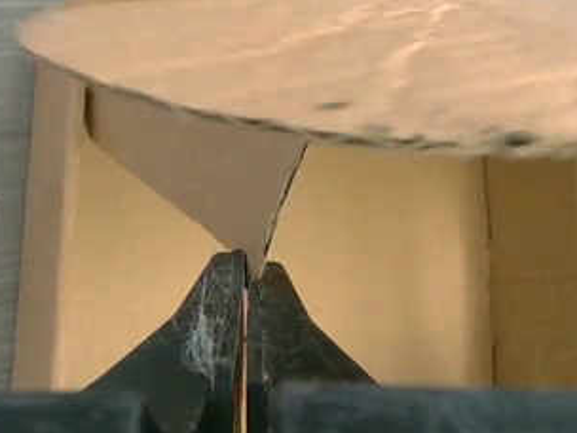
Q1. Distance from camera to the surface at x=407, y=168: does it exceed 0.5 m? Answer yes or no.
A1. no

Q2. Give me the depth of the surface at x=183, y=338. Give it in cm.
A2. About 10.0 cm from the camera.

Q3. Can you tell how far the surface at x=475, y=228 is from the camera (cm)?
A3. That's 39.2 cm.

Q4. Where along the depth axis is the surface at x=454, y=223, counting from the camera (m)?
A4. Roughly 0.384 m.

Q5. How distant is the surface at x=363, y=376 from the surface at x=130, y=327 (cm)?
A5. roughly 22.6 cm

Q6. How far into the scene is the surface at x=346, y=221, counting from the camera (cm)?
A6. Roughly 35.5 cm from the viewpoint.

